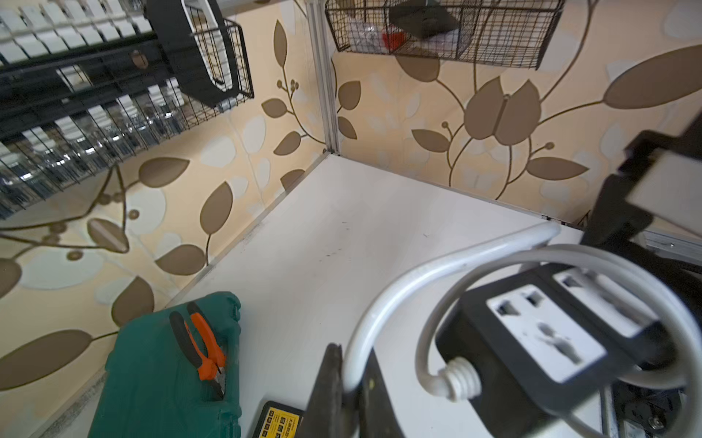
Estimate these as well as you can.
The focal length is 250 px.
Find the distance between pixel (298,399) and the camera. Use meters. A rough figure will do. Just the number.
0.38
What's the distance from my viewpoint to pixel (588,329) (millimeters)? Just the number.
103
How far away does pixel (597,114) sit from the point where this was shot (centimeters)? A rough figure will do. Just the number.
48
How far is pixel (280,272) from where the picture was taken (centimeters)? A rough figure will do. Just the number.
53
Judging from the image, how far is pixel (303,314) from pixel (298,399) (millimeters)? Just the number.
126
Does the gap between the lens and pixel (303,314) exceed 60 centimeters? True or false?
False
